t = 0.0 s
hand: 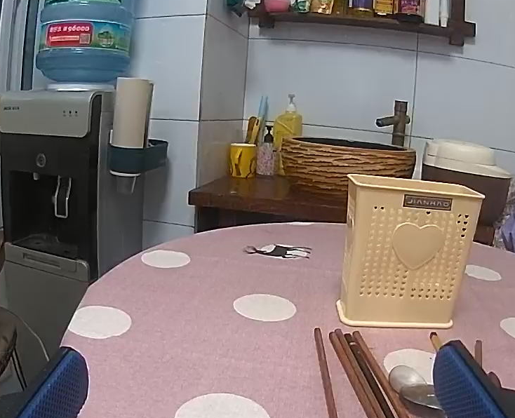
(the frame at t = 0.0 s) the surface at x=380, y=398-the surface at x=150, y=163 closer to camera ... The surface at x=380, y=398.
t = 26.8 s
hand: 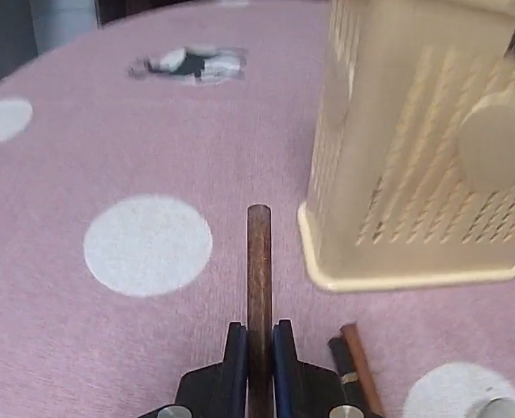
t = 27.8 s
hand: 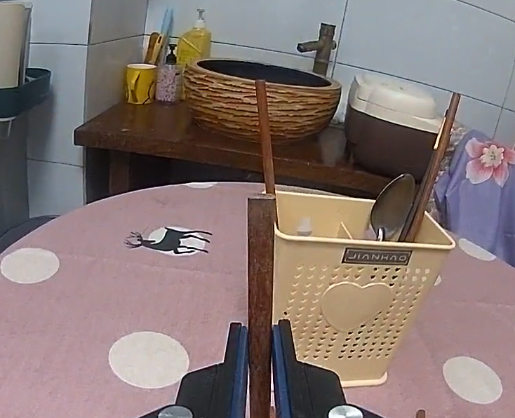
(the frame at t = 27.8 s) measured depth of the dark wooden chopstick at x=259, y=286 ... 12 cm.
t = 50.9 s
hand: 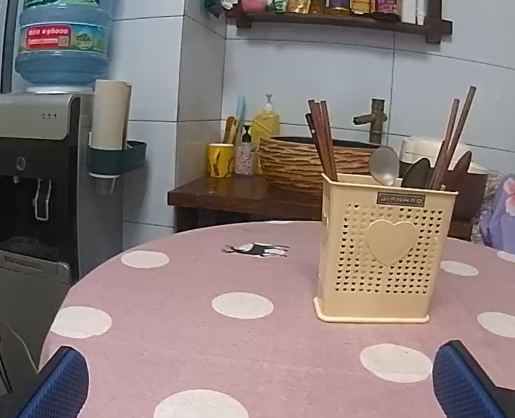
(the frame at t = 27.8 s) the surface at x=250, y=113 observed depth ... 91 cm.
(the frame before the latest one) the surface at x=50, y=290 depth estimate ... 41 cm.
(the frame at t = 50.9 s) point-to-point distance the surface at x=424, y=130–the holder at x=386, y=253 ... 111 cm.
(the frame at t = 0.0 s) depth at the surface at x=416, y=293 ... 44 cm.
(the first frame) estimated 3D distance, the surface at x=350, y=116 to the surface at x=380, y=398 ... 125 cm.
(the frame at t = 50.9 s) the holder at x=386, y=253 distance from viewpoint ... 44 cm.
